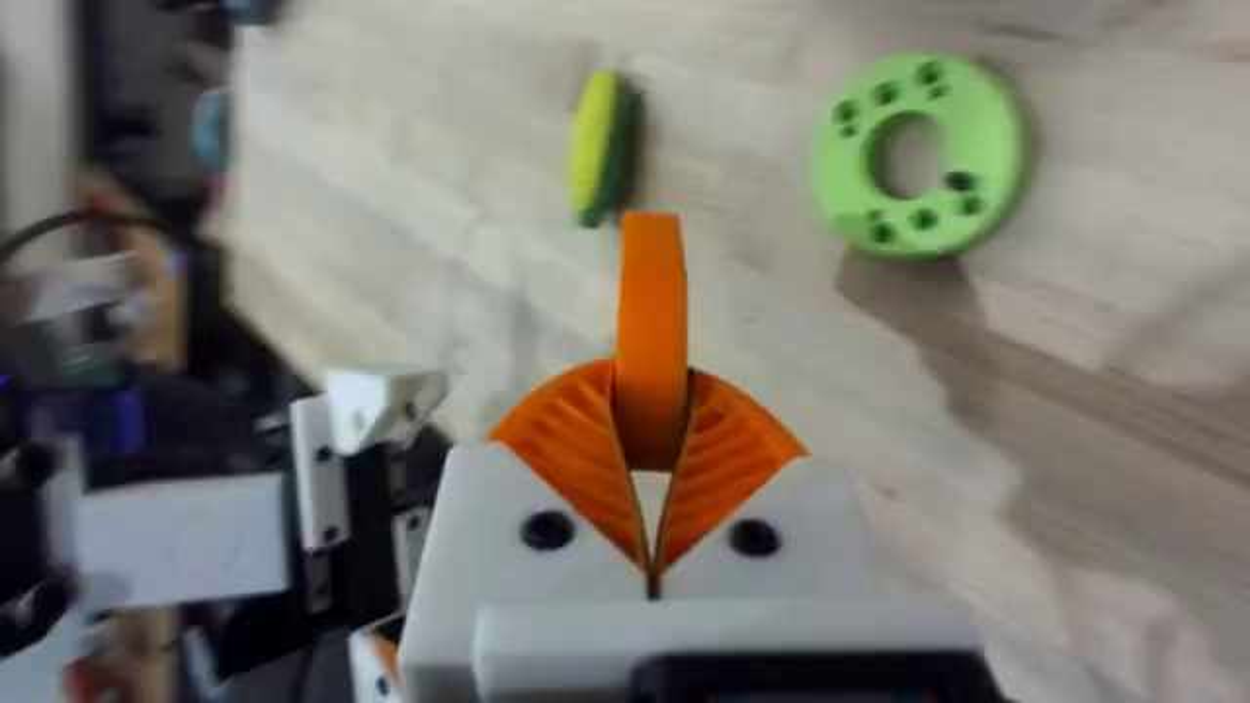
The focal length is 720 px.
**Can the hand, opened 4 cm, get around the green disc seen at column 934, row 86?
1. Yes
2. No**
2.

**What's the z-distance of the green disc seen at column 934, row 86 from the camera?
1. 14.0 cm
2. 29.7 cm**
2.

